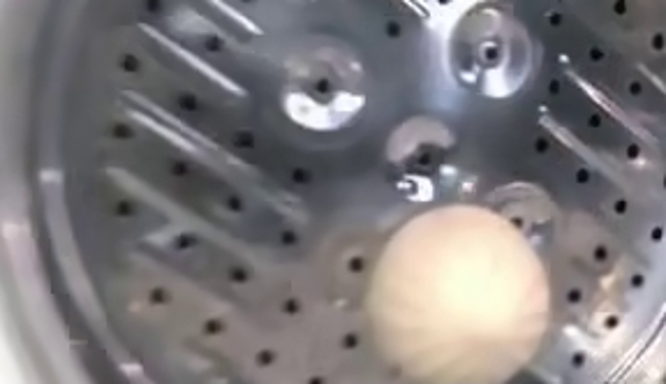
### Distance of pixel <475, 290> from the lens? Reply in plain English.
279 mm.

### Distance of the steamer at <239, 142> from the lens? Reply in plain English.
298 mm.

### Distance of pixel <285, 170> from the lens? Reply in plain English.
303 mm.

